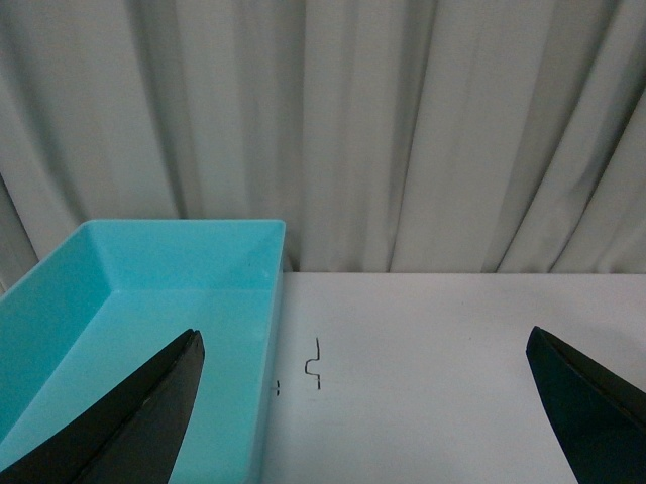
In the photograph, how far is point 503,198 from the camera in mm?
492

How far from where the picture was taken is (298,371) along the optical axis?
1.356ft

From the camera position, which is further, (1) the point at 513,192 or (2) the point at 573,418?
(1) the point at 513,192

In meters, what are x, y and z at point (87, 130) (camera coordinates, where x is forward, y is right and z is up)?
(0.451, -0.266, 0.133)

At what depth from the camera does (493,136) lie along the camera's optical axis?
0.443 metres

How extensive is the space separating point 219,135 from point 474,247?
355 mm

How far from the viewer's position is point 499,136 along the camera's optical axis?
1.452 ft

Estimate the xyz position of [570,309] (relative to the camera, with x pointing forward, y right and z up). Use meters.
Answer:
(0.510, 0.317, -0.078)

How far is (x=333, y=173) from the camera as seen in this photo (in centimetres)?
47.2

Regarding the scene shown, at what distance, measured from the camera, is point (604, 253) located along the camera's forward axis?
0.555m

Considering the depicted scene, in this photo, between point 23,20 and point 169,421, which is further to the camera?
point 23,20

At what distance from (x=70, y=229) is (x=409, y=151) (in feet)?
1.444

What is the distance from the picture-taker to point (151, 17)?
393 millimetres

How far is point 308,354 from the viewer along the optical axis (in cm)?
43.4

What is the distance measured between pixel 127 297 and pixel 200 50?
307 mm

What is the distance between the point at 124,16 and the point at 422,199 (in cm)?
36.5

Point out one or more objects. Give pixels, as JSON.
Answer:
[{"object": "teal bin", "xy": [182, 263]}]
